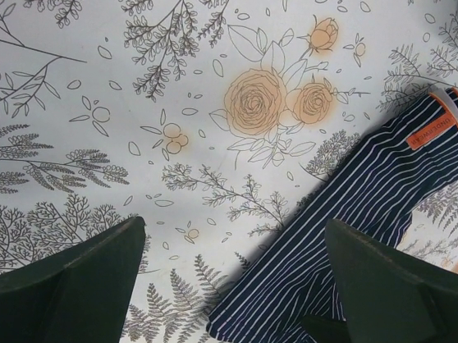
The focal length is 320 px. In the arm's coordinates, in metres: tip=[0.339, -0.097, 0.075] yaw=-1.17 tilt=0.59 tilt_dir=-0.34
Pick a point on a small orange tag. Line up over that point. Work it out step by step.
Small orange tag: pixel (445, 121)
Where the gripper would land: (196, 178)
Gap right in the image ≈ 0.156 m
Gap up in the image ≈ 0.030 m
Image right, in the arm's axes = (cos(yaw), sin(yaw)) = (cos(-1.17), sin(-1.17)) = (0.390, -0.921)
Image up, in the arm's axes = (-sin(yaw), cos(yaw)) = (0.921, 0.390)
Move = gap right · image right + gap up · image up = 0.156 · (0.390, -0.921) + 0.030 · (0.921, 0.390) = (0.088, -0.132) m
New position = tip + move = (0.339, -0.097) + (0.088, -0.132) = (0.427, -0.229) m
Length of the move = √(0.088² + (-0.132)²) = 0.159 m
Lined up to begin with (within 0.02 m)? 0.159 ≥ 0.02, so no
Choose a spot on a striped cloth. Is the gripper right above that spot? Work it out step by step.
Striped cloth: pixel (385, 177)
Where the gripper would land: (196, 178)
Gap right in the image ≈ 0.141 m
Gap up in the image ≈ -0.016 m
Image right, in the arm's axes = (cos(yaw), sin(yaw)) = (cos(-1.17), sin(-1.17)) = (0.390, -0.921)
Image up, in the arm's axes = (-sin(yaw), cos(yaw)) = (0.921, 0.390)
Move = gap right · image right + gap up · image up = 0.141 · (0.390, -0.921) + (-0.016) · (0.921, 0.390) = (0.040, -0.136) m
New position = tip + move = (0.339, -0.097) + (0.040, -0.136) = (0.379, -0.233) m
Length of the move = √(0.040² + (-0.136)²) = 0.142 m
Lined up (within 0.02 m)? 0.142 ≥ 0.02, so no
